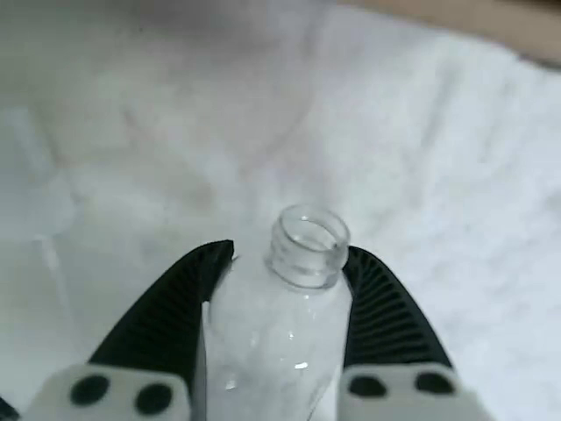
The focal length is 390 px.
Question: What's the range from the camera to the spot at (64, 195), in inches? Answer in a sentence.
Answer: It's roughly 5.5 inches from the lens.

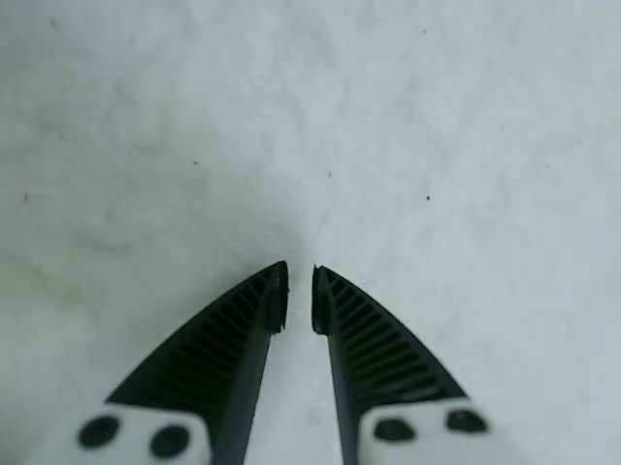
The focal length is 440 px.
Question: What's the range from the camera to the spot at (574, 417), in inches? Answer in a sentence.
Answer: It's roughly 6.5 inches from the lens.

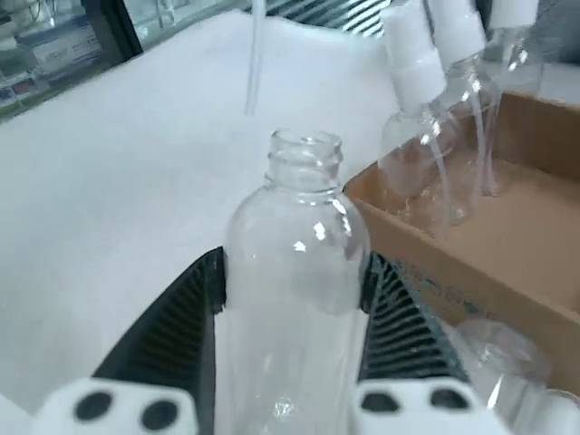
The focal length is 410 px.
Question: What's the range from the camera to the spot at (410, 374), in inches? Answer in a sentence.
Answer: It's roughly 3.4 inches from the lens.

